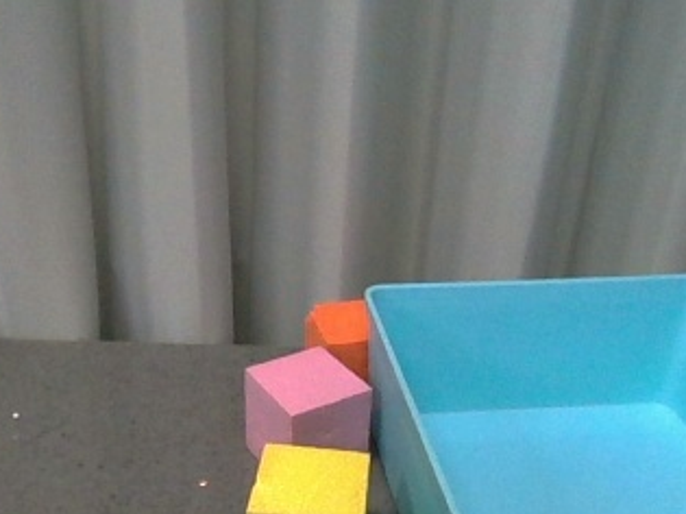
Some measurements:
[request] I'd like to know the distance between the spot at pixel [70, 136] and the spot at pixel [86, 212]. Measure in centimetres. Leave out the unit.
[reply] 6.4
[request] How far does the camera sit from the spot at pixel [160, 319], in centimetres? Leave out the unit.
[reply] 71.6
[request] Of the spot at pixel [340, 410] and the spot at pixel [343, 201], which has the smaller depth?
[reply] spot at pixel [340, 410]
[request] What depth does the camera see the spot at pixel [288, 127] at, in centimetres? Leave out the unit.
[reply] 68.5
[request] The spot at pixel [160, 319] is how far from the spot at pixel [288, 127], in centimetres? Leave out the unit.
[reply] 18.9
